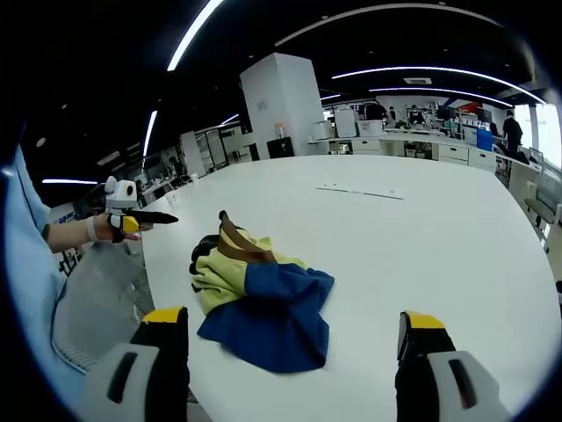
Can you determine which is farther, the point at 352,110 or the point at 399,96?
the point at 399,96

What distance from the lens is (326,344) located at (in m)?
0.16

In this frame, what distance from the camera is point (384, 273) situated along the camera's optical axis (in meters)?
0.24

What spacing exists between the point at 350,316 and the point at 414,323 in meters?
0.14

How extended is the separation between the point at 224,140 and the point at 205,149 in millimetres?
740

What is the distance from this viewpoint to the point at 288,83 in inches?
94.21

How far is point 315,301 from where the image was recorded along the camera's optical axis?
206 mm

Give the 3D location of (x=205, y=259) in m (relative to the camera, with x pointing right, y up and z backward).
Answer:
(-0.134, -0.052, -0.264)

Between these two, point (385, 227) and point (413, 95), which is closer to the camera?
point (385, 227)

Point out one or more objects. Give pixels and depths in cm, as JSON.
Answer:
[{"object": "marking", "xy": [360, 192], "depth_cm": 51.6}, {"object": "garment", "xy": [259, 295], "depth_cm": 21.2}]

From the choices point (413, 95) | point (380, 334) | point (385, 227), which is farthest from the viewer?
point (413, 95)

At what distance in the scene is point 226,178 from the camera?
3.842 ft

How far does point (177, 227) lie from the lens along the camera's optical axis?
0.60 metres

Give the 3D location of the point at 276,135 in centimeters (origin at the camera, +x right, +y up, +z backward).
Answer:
(-25.7, 154.3, -289.9)

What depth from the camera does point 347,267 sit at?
273mm

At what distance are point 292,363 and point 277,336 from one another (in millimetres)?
40

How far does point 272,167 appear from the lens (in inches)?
45.38

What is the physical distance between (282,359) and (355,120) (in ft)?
8.79
